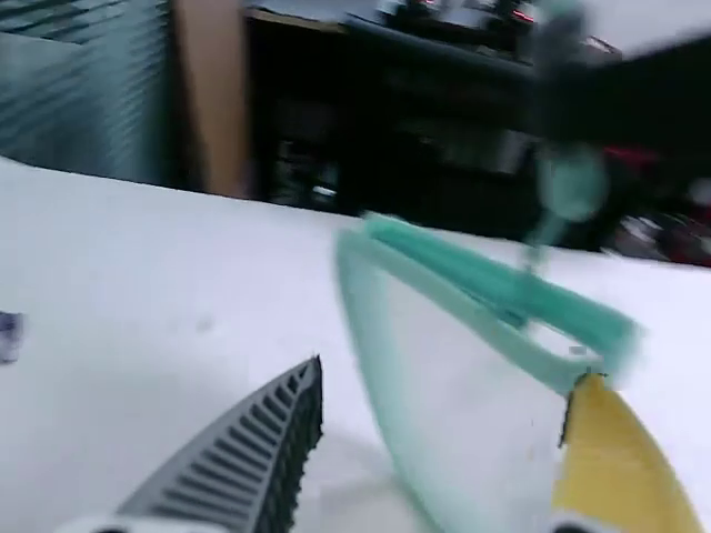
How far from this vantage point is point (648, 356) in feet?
1.548

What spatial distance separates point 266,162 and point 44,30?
3.159 ft

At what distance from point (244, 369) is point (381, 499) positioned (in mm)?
151

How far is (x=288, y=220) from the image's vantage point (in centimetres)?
59.7

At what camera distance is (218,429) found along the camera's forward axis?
9.9cm

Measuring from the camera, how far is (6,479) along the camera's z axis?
0.315m

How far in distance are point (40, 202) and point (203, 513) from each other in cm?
59.0

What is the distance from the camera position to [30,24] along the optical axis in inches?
27.82

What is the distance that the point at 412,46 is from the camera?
0.565 m

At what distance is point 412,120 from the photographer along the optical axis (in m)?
0.652

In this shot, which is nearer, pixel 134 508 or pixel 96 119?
pixel 134 508

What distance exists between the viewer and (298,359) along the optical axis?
1.393 ft

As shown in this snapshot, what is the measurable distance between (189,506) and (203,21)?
115.9cm

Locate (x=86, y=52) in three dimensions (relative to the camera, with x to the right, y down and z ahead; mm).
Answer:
(-448, -356, 834)

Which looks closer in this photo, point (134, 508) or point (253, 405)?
point (134, 508)

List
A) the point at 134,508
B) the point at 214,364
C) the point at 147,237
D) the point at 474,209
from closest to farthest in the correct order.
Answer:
the point at 134,508
the point at 214,364
the point at 147,237
the point at 474,209

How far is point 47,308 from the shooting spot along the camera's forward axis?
0.435m

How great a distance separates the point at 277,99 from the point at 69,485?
1.417m

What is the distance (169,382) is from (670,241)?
2164 mm

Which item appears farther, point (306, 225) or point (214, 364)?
point (306, 225)

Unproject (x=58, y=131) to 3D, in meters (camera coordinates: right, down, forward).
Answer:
(-0.475, -0.216, 0.802)

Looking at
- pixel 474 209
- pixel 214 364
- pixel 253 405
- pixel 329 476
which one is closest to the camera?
pixel 253 405

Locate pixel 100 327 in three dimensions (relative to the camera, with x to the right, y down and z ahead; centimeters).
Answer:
(-21.6, 5.1, 42.6)
